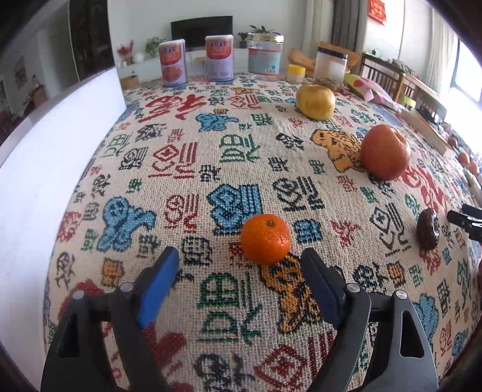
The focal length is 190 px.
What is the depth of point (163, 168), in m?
0.18
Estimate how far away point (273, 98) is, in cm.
30.7
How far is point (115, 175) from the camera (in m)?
0.17
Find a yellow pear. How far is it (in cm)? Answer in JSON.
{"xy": [315, 101], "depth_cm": 22.6}
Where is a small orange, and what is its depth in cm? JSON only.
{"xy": [266, 238], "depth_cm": 10.5}
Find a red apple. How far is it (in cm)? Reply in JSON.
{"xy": [385, 152], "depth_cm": 15.4}
